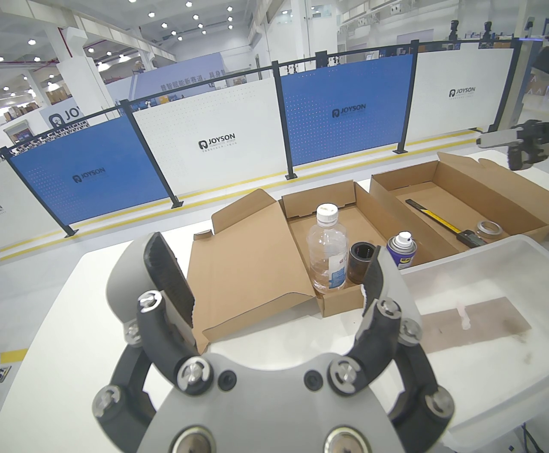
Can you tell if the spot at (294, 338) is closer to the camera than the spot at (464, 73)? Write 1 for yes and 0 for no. 1
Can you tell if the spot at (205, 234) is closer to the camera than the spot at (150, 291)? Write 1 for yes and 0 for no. 0
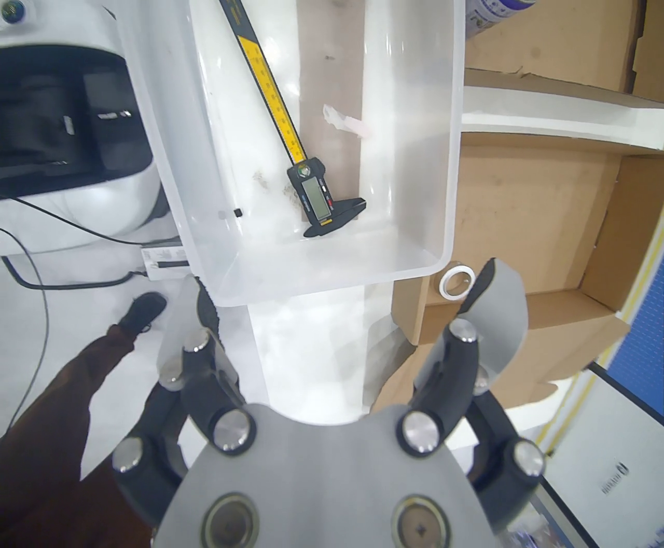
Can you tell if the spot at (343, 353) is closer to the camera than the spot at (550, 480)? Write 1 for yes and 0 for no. 1
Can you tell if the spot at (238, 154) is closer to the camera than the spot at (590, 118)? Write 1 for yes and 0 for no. 1
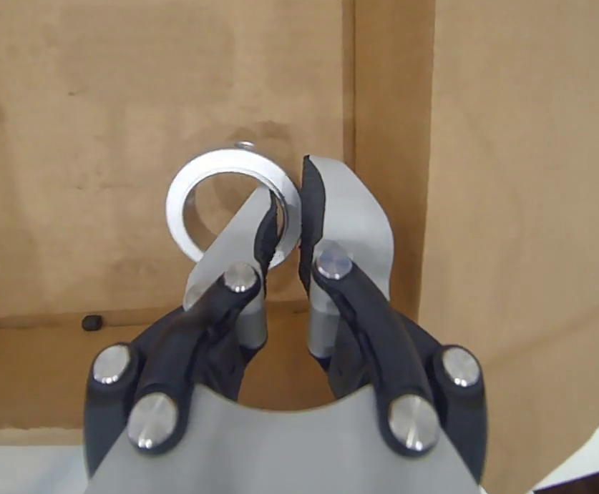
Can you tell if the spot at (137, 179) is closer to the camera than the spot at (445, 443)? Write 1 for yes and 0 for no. 0
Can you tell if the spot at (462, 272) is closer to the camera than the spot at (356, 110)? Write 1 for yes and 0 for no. 1
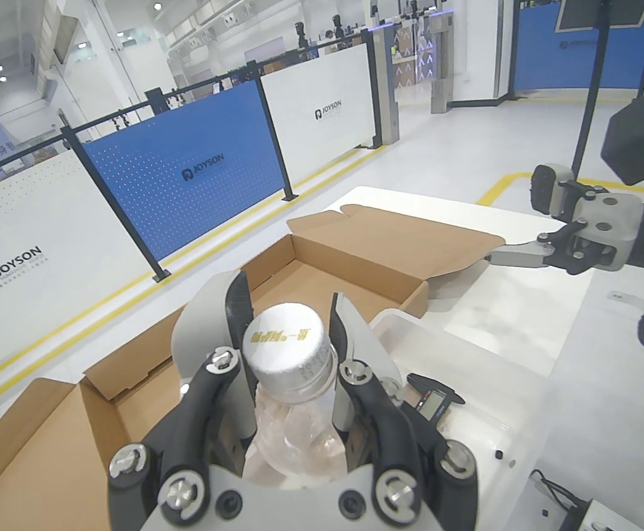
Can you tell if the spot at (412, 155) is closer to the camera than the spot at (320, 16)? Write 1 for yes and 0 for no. 1
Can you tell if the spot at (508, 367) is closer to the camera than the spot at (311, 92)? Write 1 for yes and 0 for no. 1
